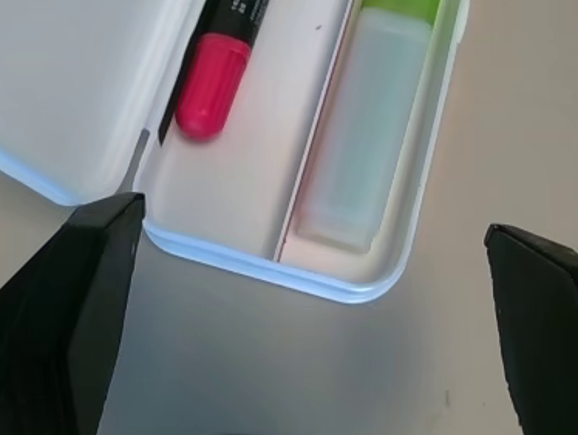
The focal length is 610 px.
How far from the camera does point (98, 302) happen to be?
9.1 centimetres

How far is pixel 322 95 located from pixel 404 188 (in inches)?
1.63

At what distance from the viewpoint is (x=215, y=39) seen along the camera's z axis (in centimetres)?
19.9

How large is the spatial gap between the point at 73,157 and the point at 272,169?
62mm

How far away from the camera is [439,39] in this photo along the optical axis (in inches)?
8.19

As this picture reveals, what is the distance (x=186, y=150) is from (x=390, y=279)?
0.078 m

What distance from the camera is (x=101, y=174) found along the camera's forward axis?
6.98 inches

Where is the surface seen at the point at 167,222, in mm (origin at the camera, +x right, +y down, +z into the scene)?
(-39, 1, 193)

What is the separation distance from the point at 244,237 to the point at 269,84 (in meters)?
0.055

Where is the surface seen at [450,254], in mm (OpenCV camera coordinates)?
(50, 11, 191)

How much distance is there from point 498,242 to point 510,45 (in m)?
0.120

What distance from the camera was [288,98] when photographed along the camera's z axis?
207 mm

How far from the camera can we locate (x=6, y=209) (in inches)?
7.83

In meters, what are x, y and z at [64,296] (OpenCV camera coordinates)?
(-0.031, 0.011, 0.084)

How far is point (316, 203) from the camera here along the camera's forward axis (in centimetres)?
19.3

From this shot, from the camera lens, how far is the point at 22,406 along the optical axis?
7.6 cm

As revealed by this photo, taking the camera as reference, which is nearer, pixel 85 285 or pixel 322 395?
pixel 85 285

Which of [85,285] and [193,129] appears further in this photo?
[193,129]

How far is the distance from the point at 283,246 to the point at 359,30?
78 mm

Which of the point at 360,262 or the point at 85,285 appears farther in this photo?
the point at 360,262

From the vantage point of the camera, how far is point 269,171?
19.8 centimetres
